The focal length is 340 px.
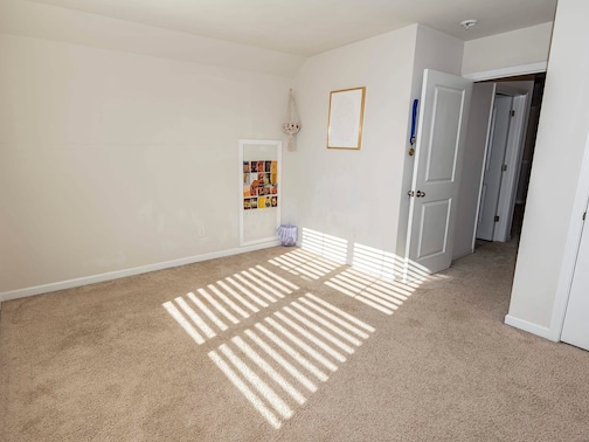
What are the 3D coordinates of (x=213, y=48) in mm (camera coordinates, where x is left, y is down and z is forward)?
(844, -1772, 3483)

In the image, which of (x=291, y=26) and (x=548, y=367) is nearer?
(x=548, y=367)

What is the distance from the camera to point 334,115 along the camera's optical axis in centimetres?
398

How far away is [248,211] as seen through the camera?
436 cm

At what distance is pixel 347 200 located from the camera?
400cm

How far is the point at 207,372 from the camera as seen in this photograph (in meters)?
2.08

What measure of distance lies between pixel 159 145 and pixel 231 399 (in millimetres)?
2592

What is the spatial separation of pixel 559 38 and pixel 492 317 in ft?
6.76

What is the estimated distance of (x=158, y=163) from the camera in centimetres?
347

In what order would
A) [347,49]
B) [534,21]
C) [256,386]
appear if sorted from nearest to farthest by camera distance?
[256,386] < [534,21] < [347,49]

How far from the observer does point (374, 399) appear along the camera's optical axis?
1.94 meters

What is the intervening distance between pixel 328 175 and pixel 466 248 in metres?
2.03

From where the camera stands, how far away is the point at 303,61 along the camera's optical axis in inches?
167

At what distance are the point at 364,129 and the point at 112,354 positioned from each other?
3072mm

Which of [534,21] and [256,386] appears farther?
[534,21]

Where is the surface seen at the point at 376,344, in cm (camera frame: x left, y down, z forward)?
(-57, 87, 247)

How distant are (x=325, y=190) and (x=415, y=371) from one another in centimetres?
247

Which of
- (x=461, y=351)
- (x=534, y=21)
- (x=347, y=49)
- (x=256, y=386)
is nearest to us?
(x=256, y=386)

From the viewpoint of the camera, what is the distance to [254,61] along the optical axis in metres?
3.88

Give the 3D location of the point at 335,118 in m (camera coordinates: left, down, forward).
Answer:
(-0.46, -1.16, 3.97)

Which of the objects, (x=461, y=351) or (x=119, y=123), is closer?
(x=461, y=351)

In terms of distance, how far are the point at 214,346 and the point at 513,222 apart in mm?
5999

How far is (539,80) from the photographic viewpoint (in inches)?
214
